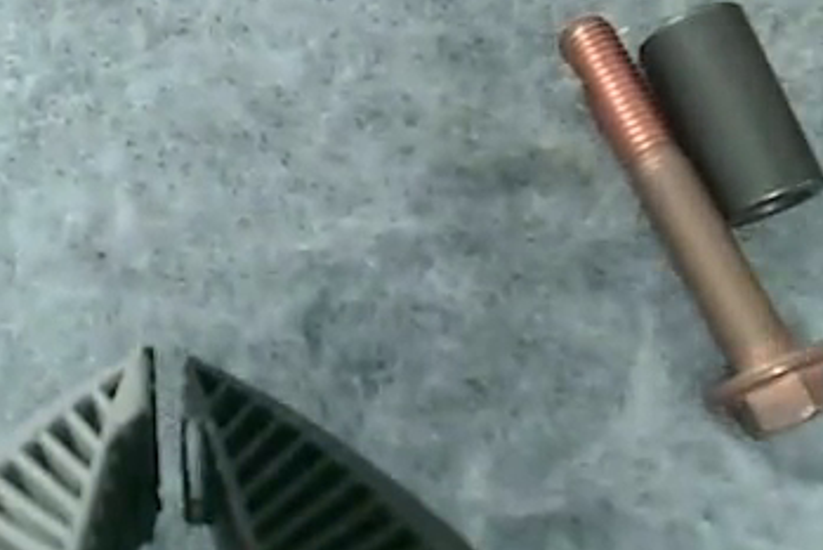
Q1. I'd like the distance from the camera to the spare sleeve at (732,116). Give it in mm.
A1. About 173 mm from the camera.

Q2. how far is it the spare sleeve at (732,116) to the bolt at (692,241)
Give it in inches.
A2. About 0.8 in.

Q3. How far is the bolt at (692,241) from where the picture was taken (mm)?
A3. 171 mm or so.

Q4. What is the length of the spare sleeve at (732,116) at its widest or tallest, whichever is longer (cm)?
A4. Estimated 3.6 cm.

